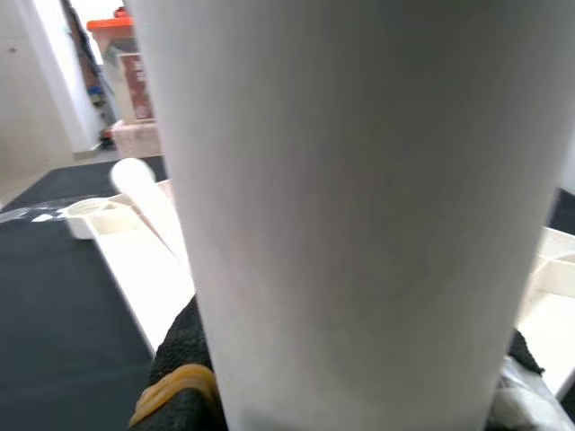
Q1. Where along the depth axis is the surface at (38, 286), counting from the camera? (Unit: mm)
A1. 399 millimetres

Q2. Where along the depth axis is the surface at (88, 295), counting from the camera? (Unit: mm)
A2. 377 millimetres

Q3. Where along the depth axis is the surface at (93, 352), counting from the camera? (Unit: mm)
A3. 308 millimetres

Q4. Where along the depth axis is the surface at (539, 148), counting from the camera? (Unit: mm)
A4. 48 millimetres

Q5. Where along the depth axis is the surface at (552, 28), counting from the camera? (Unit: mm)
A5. 43 millimetres

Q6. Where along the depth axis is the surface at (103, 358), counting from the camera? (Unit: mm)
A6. 301 millimetres

